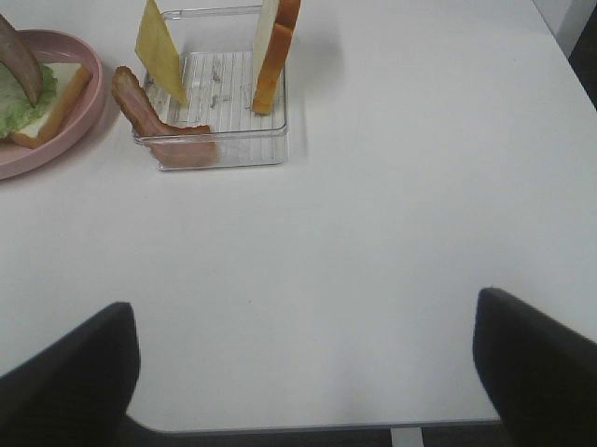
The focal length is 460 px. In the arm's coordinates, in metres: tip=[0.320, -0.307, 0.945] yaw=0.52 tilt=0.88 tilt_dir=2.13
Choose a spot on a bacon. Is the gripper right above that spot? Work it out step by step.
Bacon: at (17, 56)
Spot straight below the gripper: (305, 415)
Error right in the image ≈ -0.258 m
Error up in the image ≈ 0.302 m
Image right, in the arm's axes = (cos(yaw), sin(yaw)) = (cos(0.52), sin(0.52)) = (0.868, 0.497)
Image up, in the arm's axes = (-sin(yaw), cos(yaw)) = (-0.497, 0.868)
Move = error right × image right + error up × image up = -0.258 × (0.868, 0.497) + 0.302 × (-0.497, 0.868) = (-0.374, 0.134) m
Goal = tip + move = (0.320, -0.307) + (-0.374, 0.134) = (-0.054, -0.173) m
Distance to move = √((-0.374)² + 0.134²) = 0.397 m
Lined up (within 0.02 m)? 0.397 ≥ 0.02, so no
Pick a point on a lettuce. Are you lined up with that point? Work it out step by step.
Lettuce: at (17, 114)
Spot straight below the gripper: (305, 415)
Error right in the image ≈ -0.269 m
Error up in the image ≈ 0.266 m
Image right, in the arm's axes = (cos(yaw), sin(yaw)) = (cos(0.52), sin(0.52)) = (0.868, 0.497)
Image up, in the arm's axes = (-sin(yaw), cos(yaw)) = (-0.497, 0.868)
Move = error right × image right + error up × image up = -0.269 × (0.868, 0.497) + 0.266 × (-0.497, 0.868) = (-0.366, 0.097) m
Goal = tip + move = (0.320, -0.307) + (-0.366, 0.097) = (-0.046, -0.210) m
Distance to move = √((-0.366)² + 0.097²) = 0.379 m
Lined up (within 0.02 m)? 0.379 ≥ 0.02, so no
